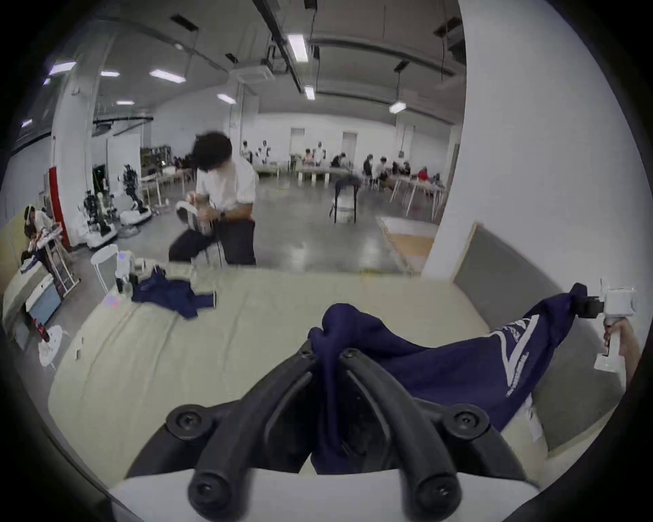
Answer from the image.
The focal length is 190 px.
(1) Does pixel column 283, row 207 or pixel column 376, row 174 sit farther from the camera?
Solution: pixel column 376, row 174
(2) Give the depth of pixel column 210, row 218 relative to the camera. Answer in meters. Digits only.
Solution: 0.97
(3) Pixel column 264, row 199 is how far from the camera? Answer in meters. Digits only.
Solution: 3.97
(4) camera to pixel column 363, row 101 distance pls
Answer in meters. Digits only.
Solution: 5.31
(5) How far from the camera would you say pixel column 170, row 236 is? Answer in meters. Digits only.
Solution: 2.21
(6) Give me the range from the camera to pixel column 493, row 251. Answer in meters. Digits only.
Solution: 0.69
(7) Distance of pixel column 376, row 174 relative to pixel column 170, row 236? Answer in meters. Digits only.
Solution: 6.12
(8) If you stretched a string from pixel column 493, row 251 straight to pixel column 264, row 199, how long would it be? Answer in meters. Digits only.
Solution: 4.15
